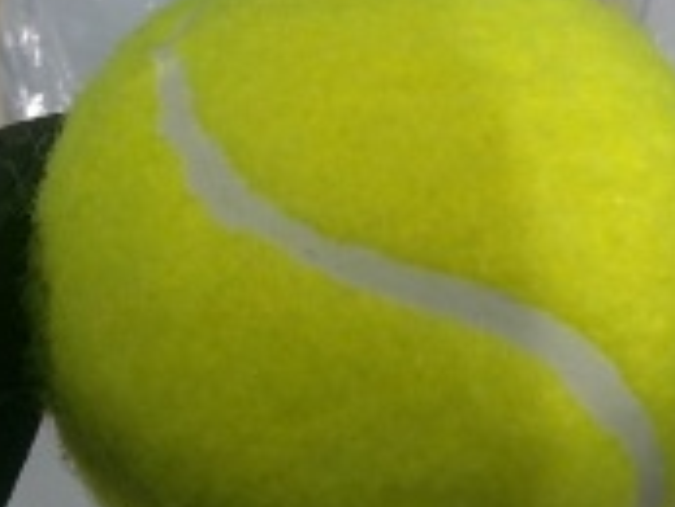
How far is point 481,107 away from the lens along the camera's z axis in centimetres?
6.9

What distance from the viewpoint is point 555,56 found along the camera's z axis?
0.244ft

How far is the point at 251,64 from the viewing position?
0.237 feet

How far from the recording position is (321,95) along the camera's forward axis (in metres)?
0.069

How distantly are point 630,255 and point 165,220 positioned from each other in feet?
0.124

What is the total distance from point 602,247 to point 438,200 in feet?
0.046

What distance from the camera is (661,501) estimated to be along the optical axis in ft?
0.246

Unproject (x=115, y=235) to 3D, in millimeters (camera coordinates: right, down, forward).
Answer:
(-19, -2, 72)

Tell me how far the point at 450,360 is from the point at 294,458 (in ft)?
0.046

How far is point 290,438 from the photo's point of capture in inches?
2.59

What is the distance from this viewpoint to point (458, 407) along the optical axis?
0.065 metres

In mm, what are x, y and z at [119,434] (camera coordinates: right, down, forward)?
(-18, 15, 72)

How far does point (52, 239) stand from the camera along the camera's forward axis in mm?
78
